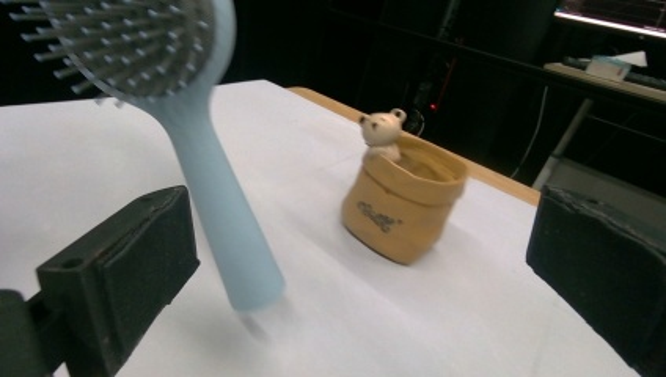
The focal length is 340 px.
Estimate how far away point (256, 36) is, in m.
1.31
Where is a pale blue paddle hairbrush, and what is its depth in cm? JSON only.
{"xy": [148, 47], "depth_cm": 13.2}
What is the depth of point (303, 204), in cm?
31.1
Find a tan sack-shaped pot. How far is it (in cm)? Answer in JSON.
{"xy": [406, 192], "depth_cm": 23.4}
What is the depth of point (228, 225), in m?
0.16
